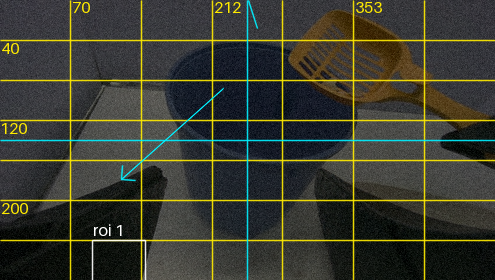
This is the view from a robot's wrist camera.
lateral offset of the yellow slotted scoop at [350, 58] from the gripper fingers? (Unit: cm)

right 12.4

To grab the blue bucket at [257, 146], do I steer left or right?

right

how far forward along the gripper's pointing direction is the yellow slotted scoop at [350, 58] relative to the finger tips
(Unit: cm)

17.9

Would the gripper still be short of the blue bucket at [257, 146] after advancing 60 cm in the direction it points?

no

